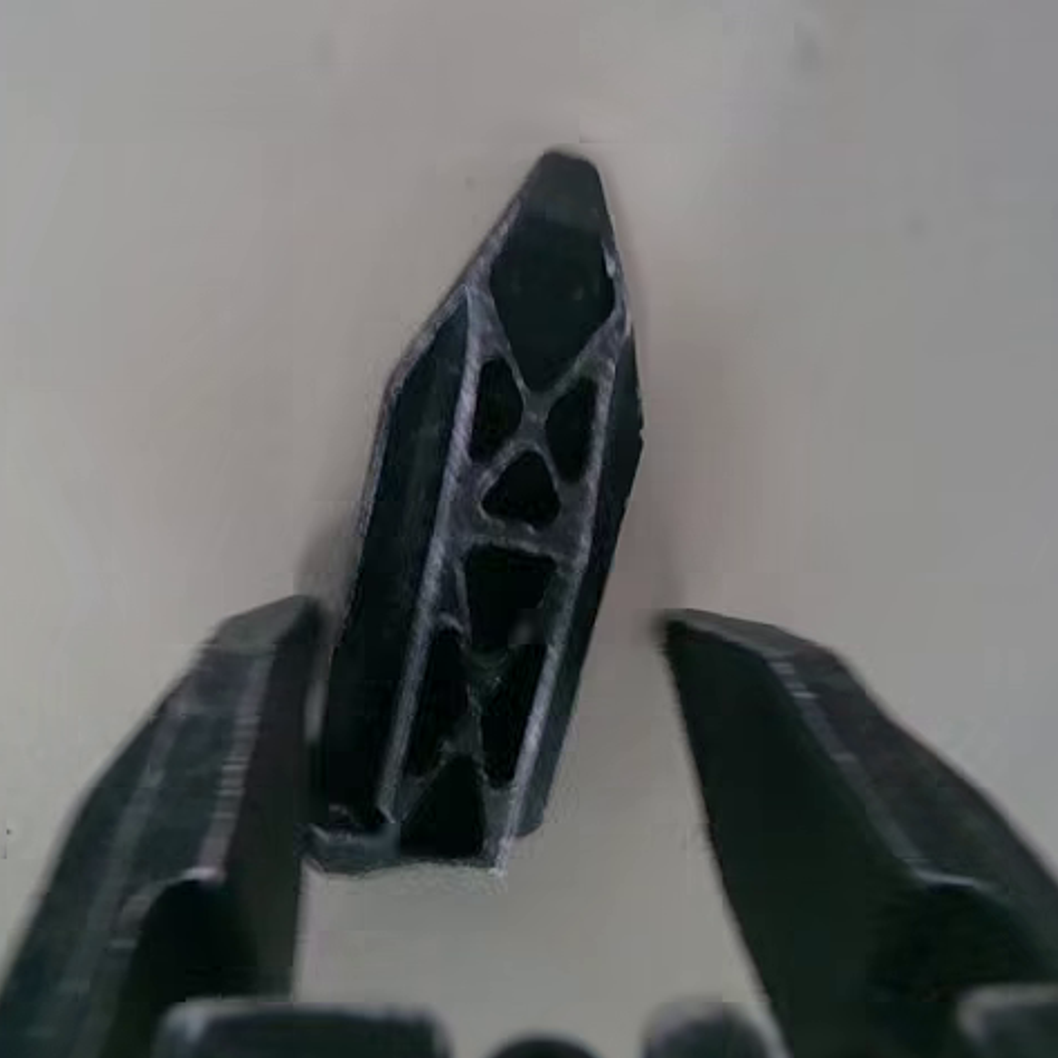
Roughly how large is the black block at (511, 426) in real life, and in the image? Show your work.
Actual size ≈ 7.3 cm
Edges: (419, 858), (569, 158)
Size in pixels = √((569 − 419)² + (858 − 158)²) = 716 px
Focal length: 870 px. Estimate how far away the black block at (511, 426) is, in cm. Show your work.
Depth = focal length × actual size / size in pixels = 870 × 7.3 / 716 = 8.9 cm
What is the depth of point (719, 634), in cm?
8.7
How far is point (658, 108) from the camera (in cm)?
9.2
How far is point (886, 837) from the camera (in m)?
0.063
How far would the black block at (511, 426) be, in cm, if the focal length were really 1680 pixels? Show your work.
Depth = focal length × actual size / size in pixels = 1680 × 7.3 / 716 = 17.1 cm
